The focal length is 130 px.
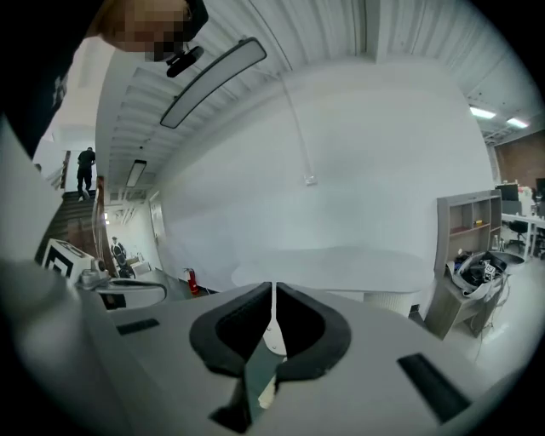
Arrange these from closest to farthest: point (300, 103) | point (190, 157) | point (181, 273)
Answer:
point (300, 103) < point (190, 157) < point (181, 273)

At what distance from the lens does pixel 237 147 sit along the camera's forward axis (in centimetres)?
124.8

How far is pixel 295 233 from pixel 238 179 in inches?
31.11

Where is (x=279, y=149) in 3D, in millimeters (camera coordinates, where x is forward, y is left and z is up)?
(1052, -58, 596)

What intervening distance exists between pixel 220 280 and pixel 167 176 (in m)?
2.20

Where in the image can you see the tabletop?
(341, 261)

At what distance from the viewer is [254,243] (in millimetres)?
1283

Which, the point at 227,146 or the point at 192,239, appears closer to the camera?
the point at 227,146

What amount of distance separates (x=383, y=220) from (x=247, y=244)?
4.064 ft

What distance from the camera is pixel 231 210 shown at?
1.36m

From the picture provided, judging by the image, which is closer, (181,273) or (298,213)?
(298,213)

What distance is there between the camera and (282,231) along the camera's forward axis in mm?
1130

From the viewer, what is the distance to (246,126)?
3.841 ft

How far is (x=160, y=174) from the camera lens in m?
2.23

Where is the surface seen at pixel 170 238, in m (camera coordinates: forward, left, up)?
(2.224, 2.109, -0.447)

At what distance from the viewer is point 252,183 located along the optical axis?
3.963ft

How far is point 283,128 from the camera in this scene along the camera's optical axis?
1013 mm

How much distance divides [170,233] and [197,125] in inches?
80.84
